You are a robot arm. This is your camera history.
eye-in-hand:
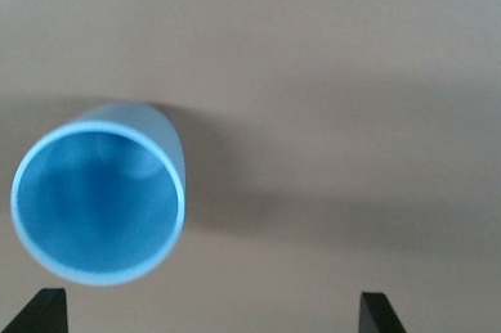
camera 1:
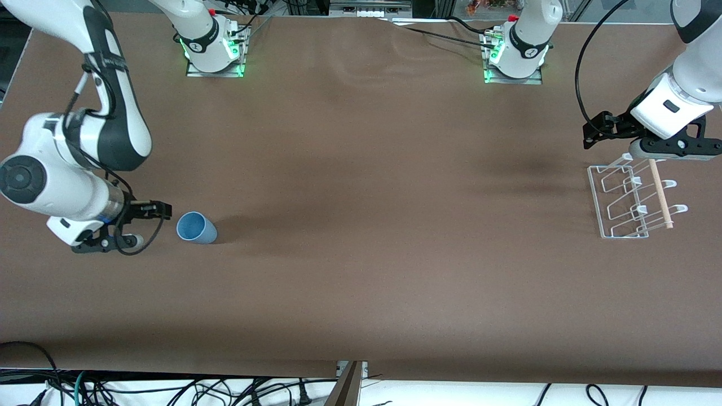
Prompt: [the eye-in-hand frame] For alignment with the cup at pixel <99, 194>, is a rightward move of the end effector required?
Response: no

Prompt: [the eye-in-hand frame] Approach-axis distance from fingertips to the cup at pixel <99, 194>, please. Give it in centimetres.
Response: 13.9 cm

